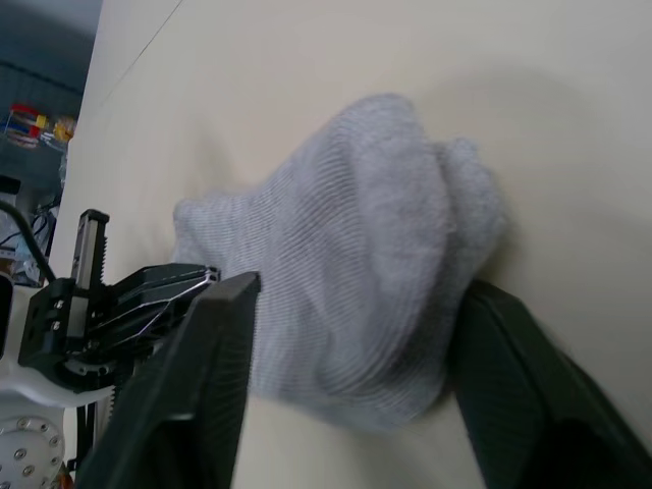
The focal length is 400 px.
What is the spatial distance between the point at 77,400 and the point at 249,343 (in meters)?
0.16

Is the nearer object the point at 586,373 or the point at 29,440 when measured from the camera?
the point at 586,373

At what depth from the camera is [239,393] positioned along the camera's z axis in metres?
0.08

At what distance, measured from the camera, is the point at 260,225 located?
0.472 feet

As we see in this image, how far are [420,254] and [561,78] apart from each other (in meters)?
0.06

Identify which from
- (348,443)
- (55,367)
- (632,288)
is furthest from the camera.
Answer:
(55,367)

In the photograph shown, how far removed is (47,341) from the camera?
16.7 cm

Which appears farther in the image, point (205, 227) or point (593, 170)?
point (205, 227)

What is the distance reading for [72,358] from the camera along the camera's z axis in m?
0.18

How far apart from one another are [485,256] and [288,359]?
0.07 m

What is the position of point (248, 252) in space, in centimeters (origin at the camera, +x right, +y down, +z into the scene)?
(-3.0, 0.4, 15.2)

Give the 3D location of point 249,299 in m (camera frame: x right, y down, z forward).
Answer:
(-0.016, 0.012, 0.083)

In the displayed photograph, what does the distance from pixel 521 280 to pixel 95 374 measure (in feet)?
0.63

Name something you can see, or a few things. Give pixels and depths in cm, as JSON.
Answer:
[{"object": "socks", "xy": [347, 234], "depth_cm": 10.1}]

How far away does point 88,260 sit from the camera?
0.19 meters

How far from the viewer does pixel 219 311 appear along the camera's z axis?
0.07 m

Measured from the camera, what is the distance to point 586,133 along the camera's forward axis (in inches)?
3.38

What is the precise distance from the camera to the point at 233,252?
0.538 feet
